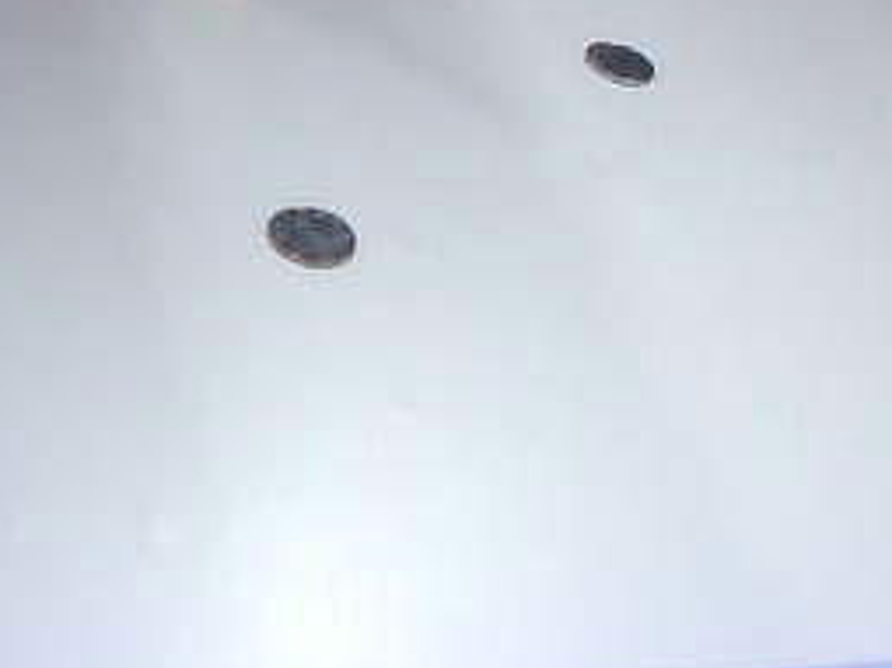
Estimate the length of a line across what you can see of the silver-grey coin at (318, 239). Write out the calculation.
True size ≈ 2.0 cm
Edges: (267, 239), (358, 239)
Apparent size = 358 - 267 = 91 px
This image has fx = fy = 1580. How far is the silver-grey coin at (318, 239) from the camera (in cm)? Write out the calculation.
Distance from the camera = focal length · true size / apparent size = 1580 · 2.0 / 91 = 34.7 cm
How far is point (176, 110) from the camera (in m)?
0.355
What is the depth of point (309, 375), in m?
0.303
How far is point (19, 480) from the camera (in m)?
0.267
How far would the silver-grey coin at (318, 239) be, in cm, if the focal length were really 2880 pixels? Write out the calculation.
Distance from the camera = focal length · true size / apparent size = 2880 · 2.0 / 91 = 63.3 cm
